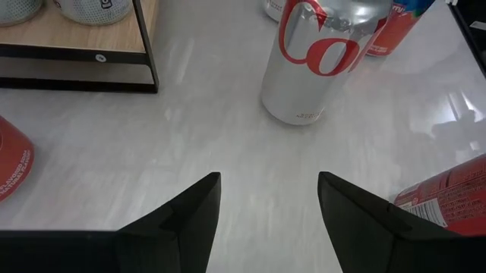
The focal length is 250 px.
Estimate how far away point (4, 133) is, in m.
0.150
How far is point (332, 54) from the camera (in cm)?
14.9
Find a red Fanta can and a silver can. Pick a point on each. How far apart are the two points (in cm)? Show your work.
Red Fanta can: pixel (405, 14), depth: about 24.6 cm
Silver can: pixel (329, 29), depth: about 13.8 cm
Gap across the image: about 13.2 cm
Depth gap = 24.6 - 13.8 = 10.8 cm
Straight-line distance = sqrt(gap across the image^2 + depth gap^2) = sqrt(13.2^2 + 10.8^2) = 17.1 cm
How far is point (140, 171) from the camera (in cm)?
18.9
